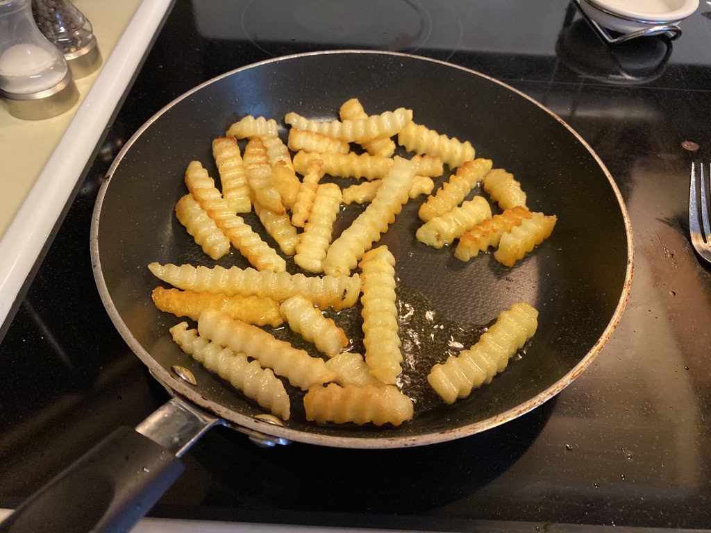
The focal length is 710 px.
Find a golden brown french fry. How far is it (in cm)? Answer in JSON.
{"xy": [219, 302], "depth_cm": 36.0}
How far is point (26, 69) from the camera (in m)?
0.43
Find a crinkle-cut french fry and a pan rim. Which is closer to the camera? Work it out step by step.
Crinkle-cut french fry: at (262, 284), depth ≈ 36.6 cm
Pan rim: at (380, 437), depth ≈ 30.7 cm
Comparison: 30.7 < 36.6
Closer: pan rim
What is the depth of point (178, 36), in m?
0.55
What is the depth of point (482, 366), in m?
0.34
